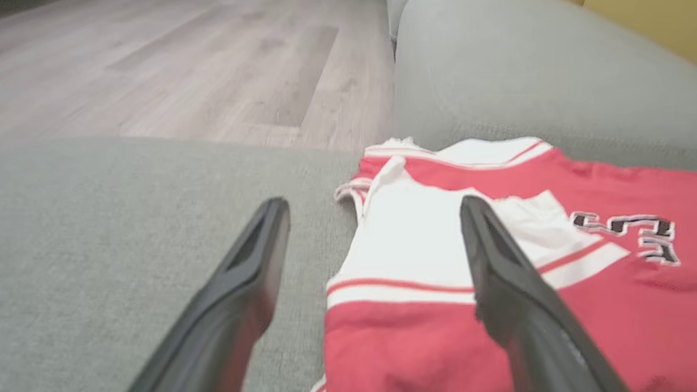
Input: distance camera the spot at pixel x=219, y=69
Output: around 153 centimetres
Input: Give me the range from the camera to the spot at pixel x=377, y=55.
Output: around 179 centimetres
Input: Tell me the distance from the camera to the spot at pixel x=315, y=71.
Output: around 157 centimetres
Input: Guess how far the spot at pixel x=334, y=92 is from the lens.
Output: around 142 centimetres
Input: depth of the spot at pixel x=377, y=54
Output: around 181 centimetres
